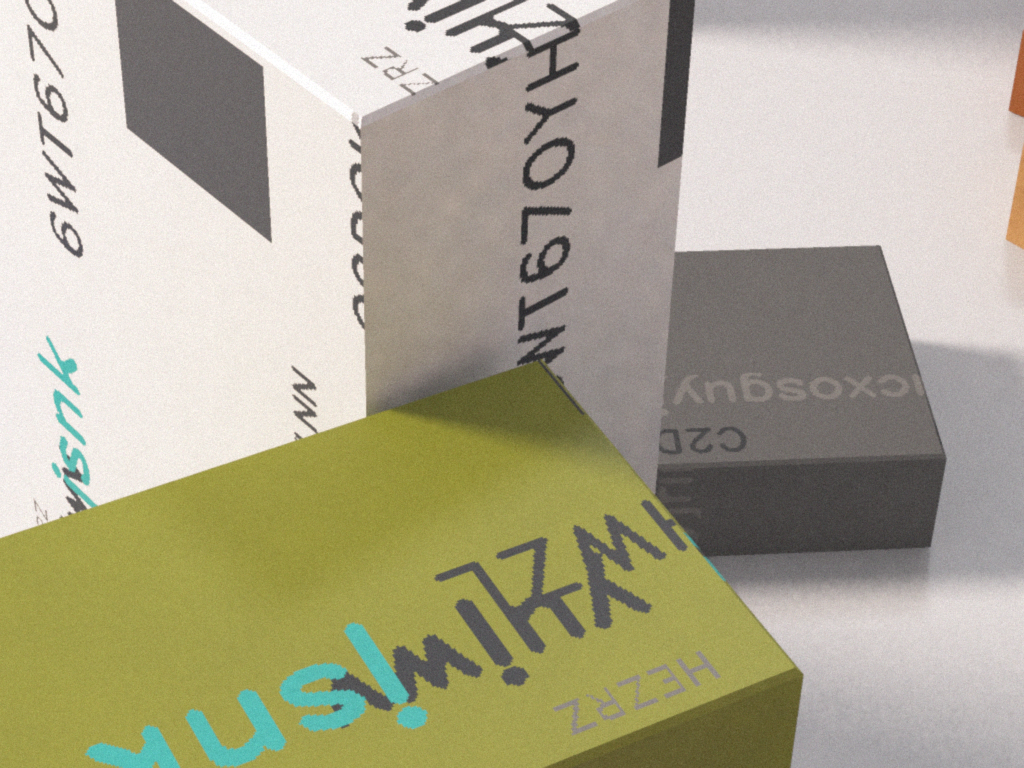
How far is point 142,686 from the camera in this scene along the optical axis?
0.286 m

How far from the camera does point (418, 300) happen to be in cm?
32.0

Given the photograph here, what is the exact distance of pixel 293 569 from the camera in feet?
0.987

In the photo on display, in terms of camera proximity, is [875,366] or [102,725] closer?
[102,725]

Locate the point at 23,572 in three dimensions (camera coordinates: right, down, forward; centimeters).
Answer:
(-5.8, 2.2, 30.0)

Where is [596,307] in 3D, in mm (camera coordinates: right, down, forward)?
(12, -10, 347)

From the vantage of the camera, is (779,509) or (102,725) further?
(779,509)

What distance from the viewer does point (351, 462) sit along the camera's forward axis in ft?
1.034

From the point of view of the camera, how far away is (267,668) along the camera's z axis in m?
0.289

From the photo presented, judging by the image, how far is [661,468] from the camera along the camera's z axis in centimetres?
52.8

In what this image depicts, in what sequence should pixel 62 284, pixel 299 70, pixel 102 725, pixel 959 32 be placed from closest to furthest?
pixel 102 725, pixel 299 70, pixel 62 284, pixel 959 32

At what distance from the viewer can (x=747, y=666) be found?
29.1cm

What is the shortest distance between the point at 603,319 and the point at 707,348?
21.0 cm

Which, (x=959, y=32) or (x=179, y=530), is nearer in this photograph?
(x=179, y=530)

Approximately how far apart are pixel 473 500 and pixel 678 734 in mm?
42

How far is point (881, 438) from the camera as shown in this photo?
53.6 cm

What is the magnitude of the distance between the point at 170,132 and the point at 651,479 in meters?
0.093

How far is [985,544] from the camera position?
55.2 centimetres

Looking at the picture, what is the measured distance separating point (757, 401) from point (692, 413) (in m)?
0.015

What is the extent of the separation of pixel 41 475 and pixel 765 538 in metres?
0.180

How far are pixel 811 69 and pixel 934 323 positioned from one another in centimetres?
11.0

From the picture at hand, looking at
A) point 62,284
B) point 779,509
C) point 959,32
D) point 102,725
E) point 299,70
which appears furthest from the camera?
point 959,32

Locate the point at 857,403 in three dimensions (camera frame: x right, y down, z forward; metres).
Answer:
(0.074, 0.004, 0.544)
